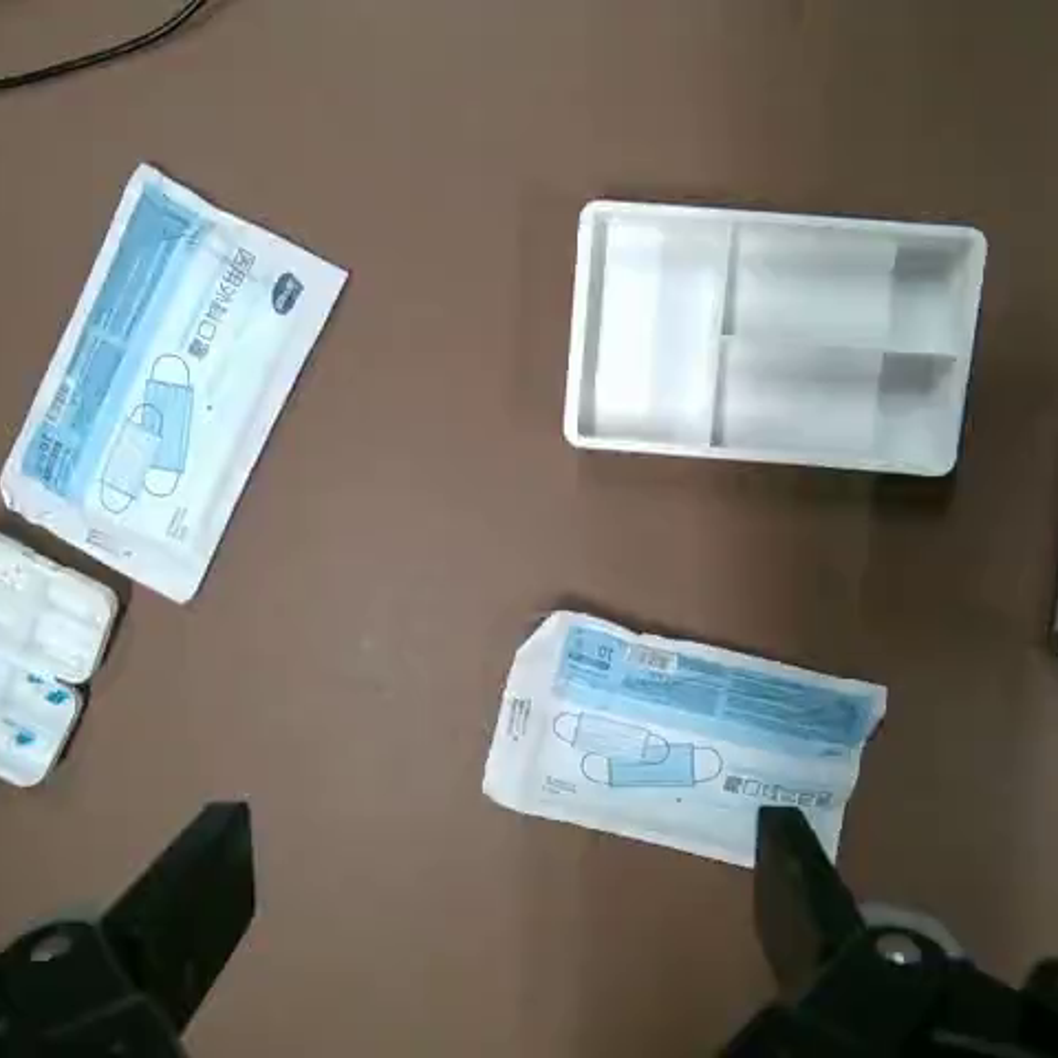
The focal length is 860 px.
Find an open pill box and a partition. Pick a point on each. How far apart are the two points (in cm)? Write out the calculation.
Open pill box: pixel (5, 664), depth: about 58.7 cm
Partition: pixel (776, 340), depth: about 53.3 cm
Offset across the image: about 56.0 cm
Depth offset = 58.7 - 53.3 = 5.4 cm
Total distance = sqrt(offset across the image^2 + depth offset^2) = sqrt(56.0^2 + 5.4^2) = 56.3 cm
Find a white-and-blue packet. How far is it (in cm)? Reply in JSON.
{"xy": [177, 375], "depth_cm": 55.3}
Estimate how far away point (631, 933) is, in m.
0.597
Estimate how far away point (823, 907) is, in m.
0.107
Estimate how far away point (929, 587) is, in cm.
55.3
